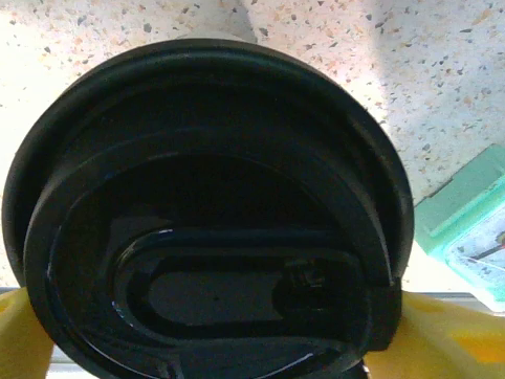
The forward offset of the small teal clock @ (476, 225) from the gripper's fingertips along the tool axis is 8.3 cm.
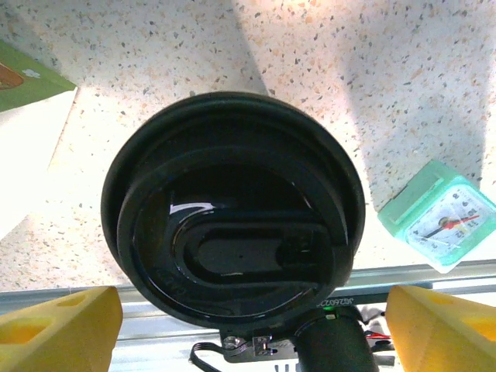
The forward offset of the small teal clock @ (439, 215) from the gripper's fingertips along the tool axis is 11.1 cm.
